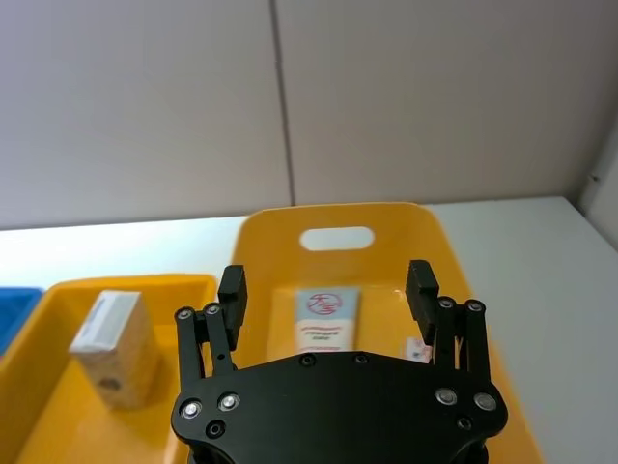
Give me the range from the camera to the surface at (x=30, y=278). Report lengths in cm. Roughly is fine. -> 47 cm
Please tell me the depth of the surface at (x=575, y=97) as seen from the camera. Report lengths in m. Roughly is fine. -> 0.44 m
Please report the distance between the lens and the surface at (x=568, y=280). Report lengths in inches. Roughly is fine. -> 17 in
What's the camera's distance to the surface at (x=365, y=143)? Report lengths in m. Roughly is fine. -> 0.48 m
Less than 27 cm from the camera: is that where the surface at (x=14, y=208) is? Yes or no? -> No
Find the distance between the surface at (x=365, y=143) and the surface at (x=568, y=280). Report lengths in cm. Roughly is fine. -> 29 cm
